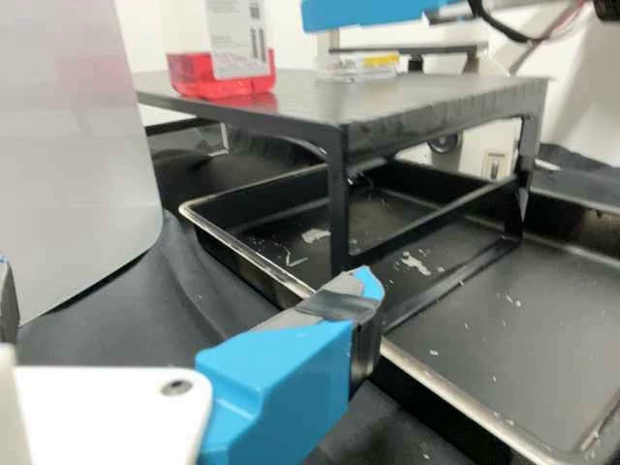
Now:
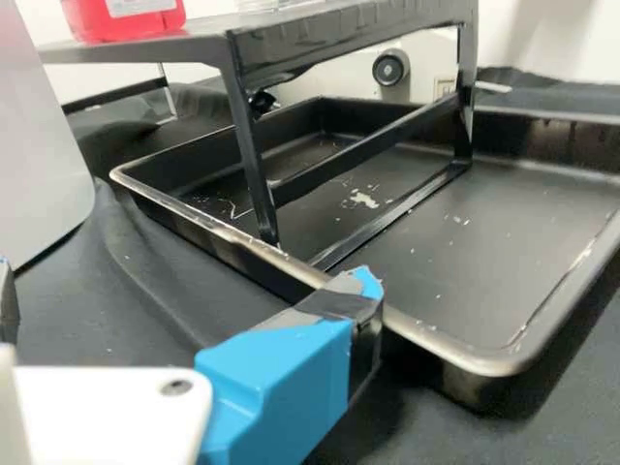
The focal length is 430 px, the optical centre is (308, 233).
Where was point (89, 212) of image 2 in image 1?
[155, 242]
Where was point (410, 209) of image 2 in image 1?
[462, 282]
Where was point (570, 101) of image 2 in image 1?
[617, 190]
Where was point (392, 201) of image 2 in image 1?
[444, 270]
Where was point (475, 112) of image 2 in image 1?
[530, 194]
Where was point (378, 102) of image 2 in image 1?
[434, 169]
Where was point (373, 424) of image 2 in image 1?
out of view
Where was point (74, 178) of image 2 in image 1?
[147, 209]
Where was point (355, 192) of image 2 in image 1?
[406, 255]
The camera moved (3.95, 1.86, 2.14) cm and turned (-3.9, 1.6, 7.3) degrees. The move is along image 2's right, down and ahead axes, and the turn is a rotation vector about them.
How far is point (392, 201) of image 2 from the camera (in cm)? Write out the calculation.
Match in image 1: (444, 270)
Lens distortion: small
With the camera's turn undone = (444, 270) rotated by (3.9, -1.6, -7.3) degrees = (432, 224)
Parallax in x = 432 - 392 = 40 px
Pixels from centre = 432 - 308 = 124 px
Depth = (focal length * move right - pixels from centre * move ahead) / parallax = (430 * 3.95 - 124 * 2.14) / 40 = (1698.5 - 265.36) / 40 = 1433.14 / 40 = 35.8 cm
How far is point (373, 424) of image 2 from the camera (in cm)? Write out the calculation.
Match in image 1: out of view, so can't triangulate
Depth by eye ≈ 19.1 cm
